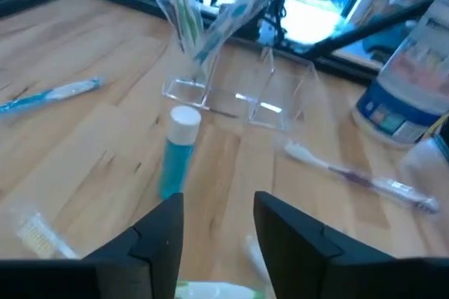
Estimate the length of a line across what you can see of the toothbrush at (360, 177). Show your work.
Actual size ~ 18.8 cm
Opposite edges: (284, 148), (438, 207)
Size in pixels = sqrt((438 - 284)**2 + (207 - 148)**2) = 165 px
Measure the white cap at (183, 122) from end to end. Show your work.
Actual size ~ 2.9 cm
Opposite edges: (180, 145), (187, 106)
Size in pixels = sqrt((187 - 180)**2 + (145 - 106)**2) = 40 px
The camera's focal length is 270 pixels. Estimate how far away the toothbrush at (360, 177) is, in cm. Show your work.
Depth = focal length * actual size / size in pixels = 270 * 18.8 / 165 = 30.8 cm
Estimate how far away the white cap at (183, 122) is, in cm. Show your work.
Depth = focal length * actual size / size in pixels = 270 * 2.9 / 40 = 19.6 cm
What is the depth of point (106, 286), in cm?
3.5
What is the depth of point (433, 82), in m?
0.332
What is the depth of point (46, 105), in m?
0.298
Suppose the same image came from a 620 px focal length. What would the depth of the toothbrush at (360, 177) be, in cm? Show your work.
Depth = focal length * actual size / size in pixels = 620 * 18.8 / 165 = 70.6 cm
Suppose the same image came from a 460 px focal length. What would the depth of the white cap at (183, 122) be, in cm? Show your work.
Depth = focal length * actual size / size in pixels = 460 * 2.9 / 40 = 33.4 cm
